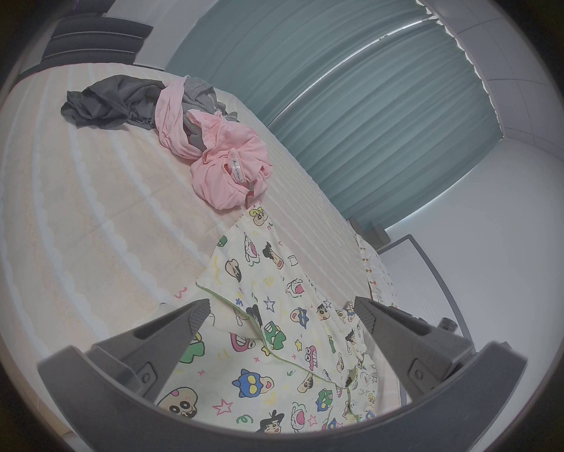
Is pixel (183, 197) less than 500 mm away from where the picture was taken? yes
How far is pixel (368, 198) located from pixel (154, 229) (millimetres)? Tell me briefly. The direct distance between pixel (368, 198) and pixel (154, 229) works out to 1695 mm.
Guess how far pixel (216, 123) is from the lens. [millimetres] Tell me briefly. Pixel (216, 123) appears at a camera distance of 245 mm.
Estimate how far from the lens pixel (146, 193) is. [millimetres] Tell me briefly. The z-distance from the camera to pixel (146, 193) is 182 mm.
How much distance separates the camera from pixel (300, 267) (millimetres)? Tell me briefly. Pixel (300, 267) is at a depth of 347 mm.
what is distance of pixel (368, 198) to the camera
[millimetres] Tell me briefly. The z-distance from the camera to pixel (368, 198) is 1441 mm.
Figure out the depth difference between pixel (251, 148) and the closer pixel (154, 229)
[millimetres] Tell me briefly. Pixel (251, 148) is more remote from the camera than pixel (154, 229) by 143 mm.
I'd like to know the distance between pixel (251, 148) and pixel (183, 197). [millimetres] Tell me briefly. Taking depth into account, pixel (251, 148) and pixel (183, 197) are 181 mm apart.
